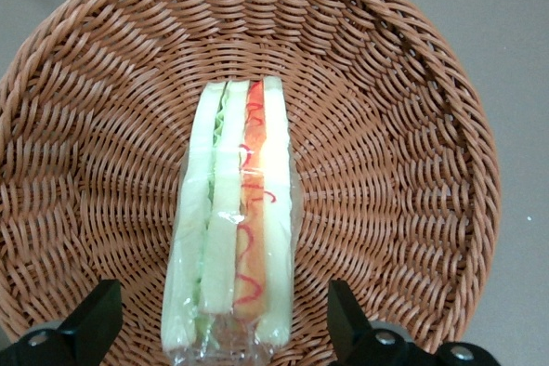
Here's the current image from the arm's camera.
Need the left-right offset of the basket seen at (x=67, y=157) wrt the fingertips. Left: 0.109 meters.
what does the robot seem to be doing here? picking or placing a wrapped sandwich
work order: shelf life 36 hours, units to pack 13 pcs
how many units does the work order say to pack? 13 pcs
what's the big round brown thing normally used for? it's normally used for holding or carrying things like food.
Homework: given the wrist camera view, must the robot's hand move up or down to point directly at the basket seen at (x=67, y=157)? Up.
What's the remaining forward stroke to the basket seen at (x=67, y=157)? ~0.079 meters.
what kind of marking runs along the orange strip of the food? there's a wavy red squiggle running along it.
